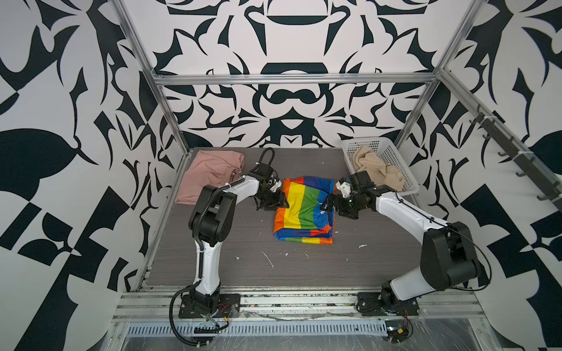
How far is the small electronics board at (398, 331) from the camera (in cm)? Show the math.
True size ≈ 6.6 cm
Opposite edges: (387, 331), (408, 331)
Apparent size = 408 - 387 = 21 px
Focal length ≈ 220 px
Distance = focal length · true size / apparent size = 220 · 6.6 / 21 = 69.1 cm
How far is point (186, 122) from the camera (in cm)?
116.0
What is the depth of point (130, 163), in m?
0.838
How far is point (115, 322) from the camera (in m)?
0.731
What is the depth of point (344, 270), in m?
0.834
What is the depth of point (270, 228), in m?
0.937
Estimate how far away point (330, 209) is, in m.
0.803
